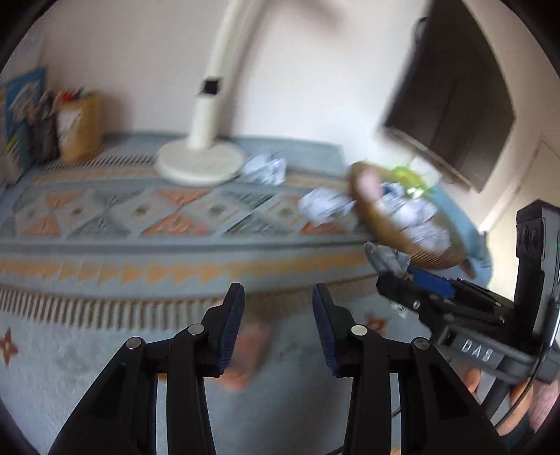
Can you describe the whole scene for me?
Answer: A black gripper reaches over a surface covered with a striped and geometric patterned cloth. Crumpled white pieces lie on the cloth and fill a round container on the right, with a white stand and a dark screen farther back. Much of the scene is slightly blurry.
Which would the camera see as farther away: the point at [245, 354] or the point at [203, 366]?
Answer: The point at [245, 354].
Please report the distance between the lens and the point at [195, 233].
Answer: 22.3 cm.
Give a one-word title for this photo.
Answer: Tabletop
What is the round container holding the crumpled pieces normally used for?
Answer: It is normally used for holding or storing loose items.
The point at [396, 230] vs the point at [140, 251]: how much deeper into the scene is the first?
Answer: 7.2 cm.
